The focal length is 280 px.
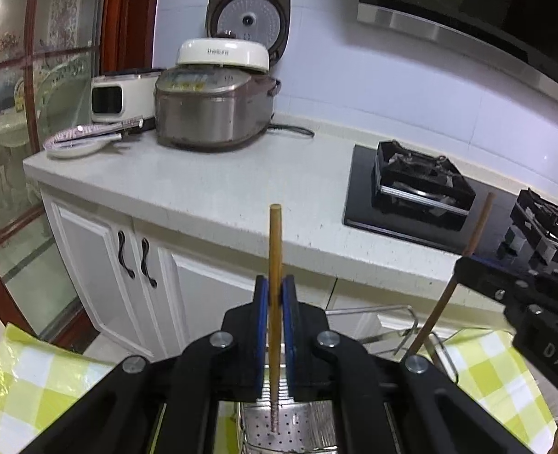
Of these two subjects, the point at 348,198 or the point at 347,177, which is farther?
the point at 347,177

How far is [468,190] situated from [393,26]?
0.475m

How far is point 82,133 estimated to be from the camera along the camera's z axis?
56.0cm

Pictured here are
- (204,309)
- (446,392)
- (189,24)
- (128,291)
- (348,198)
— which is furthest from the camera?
(189,24)

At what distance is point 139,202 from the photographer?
0.412m

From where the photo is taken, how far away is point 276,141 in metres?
0.720

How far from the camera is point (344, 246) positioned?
14.56 inches

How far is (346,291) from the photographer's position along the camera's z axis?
16.41 inches

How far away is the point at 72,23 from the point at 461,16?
1165mm

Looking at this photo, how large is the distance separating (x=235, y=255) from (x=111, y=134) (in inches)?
15.62

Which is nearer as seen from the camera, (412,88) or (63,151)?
(63,151)

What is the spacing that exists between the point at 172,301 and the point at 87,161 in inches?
14.41

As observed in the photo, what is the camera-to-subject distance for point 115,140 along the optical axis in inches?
24.73

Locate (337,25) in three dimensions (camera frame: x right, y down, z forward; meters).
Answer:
(0.175, -0.589, 0.668)

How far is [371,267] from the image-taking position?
13.77 inches

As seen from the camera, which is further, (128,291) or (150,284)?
(128,291)

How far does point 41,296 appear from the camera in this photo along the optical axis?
0.821 m

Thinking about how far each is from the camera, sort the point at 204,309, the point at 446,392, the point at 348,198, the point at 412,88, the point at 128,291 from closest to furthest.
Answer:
the point at 446,392
the point at 348,198
the point at 204,309
the point at 128,291
the point at 412,88

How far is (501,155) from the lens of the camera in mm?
706

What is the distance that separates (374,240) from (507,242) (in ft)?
0.950

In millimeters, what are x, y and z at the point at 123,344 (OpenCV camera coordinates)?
(-557, 432, 853)

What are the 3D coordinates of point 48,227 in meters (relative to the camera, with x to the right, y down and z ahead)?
(-0.837, 0.014, 0.778)

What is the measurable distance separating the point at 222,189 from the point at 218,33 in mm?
395
